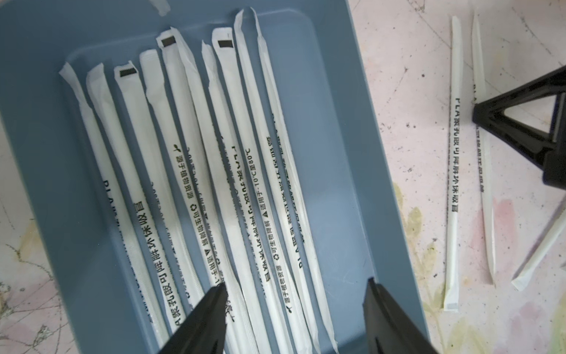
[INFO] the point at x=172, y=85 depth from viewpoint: 162 mm
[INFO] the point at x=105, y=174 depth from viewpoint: 160 mm
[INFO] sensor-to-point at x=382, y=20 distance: 189 mm
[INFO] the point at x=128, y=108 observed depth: 158 mm
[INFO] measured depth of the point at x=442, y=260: 209 mm
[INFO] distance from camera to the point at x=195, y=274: 173 mm
